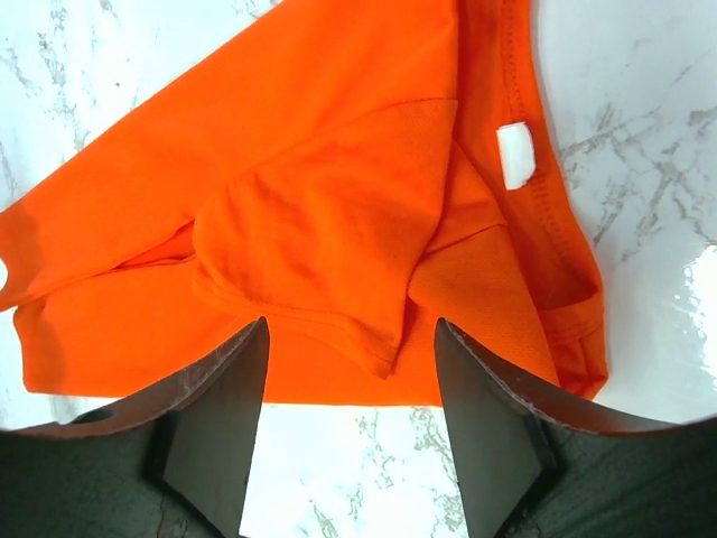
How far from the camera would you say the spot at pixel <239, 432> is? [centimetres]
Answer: 11.1 cm
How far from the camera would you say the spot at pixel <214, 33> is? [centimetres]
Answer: 28.2 cm
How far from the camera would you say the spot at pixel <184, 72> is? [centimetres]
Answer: 30.2 cm
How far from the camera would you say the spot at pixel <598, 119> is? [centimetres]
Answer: 16.8 cm
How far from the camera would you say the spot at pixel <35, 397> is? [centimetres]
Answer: 51.3 cm
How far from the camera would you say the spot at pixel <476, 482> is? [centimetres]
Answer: 10.0 cm
